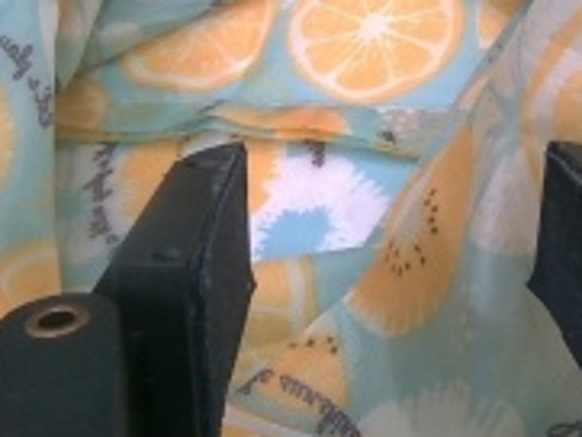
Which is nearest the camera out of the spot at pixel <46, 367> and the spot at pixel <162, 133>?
The spot at pixel <46, 367> sits closer.

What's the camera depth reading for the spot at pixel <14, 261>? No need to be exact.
The spot at pixel <14, 261> sits about 16 cm away.

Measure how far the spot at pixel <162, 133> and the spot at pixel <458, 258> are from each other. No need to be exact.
Just about 11 cm.

